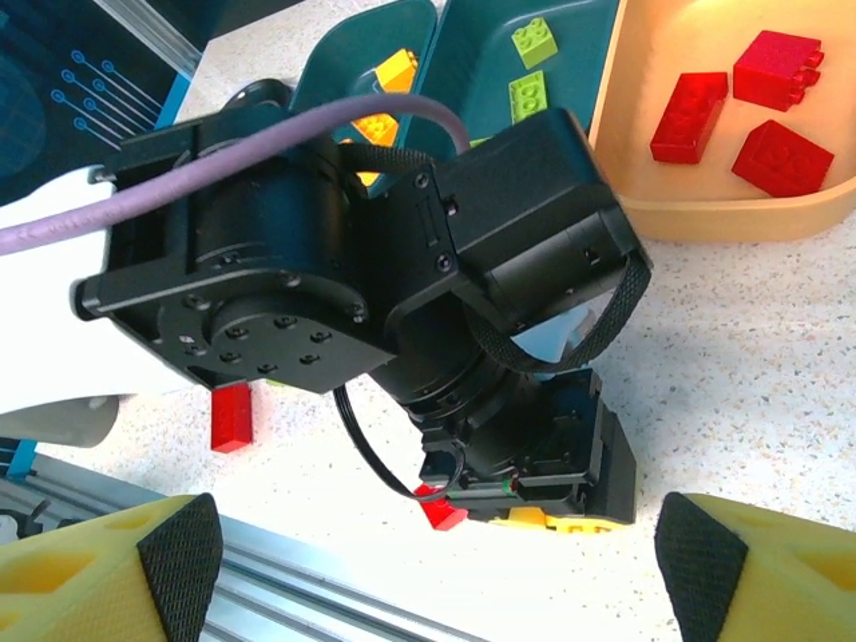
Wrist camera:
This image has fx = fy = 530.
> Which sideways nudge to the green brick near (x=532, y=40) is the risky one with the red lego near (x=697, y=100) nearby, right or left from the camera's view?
right
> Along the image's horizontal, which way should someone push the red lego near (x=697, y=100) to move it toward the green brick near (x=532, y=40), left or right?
left
